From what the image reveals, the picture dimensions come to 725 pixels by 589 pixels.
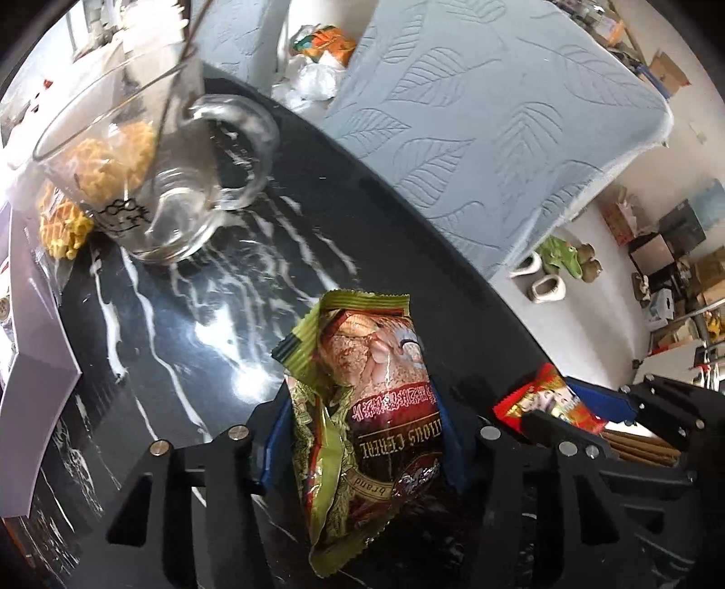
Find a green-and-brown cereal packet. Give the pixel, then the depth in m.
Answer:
[363,408], 0.086 m

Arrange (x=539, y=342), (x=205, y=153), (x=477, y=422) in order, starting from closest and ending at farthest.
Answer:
(x=477, y=422) < (x=205, y=153) < (x=539, y=342)

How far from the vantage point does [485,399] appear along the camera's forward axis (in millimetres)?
144

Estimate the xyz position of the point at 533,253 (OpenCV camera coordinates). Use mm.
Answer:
(741, -228, 1017)

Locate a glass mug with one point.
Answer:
(150, 181)

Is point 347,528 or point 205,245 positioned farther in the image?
point 205,245

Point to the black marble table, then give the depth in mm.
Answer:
(204, 326), 132 mm

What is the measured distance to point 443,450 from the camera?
8.4 centimetres

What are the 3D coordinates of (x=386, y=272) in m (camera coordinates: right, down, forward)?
(0.015, -0.020, 0.160)

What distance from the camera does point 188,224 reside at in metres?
0.123

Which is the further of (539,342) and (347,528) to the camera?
(539,342)

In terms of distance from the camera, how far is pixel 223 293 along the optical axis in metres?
0.140

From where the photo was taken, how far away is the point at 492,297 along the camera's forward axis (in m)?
0.169

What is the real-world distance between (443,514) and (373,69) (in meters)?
0.514

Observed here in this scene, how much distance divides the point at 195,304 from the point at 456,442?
0.466 ft

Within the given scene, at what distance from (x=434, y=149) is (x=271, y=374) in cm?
34.7

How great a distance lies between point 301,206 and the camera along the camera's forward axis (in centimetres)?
16.7

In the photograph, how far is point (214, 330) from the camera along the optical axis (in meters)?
0.133

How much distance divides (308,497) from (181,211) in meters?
0.137

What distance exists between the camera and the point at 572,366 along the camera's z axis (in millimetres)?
963
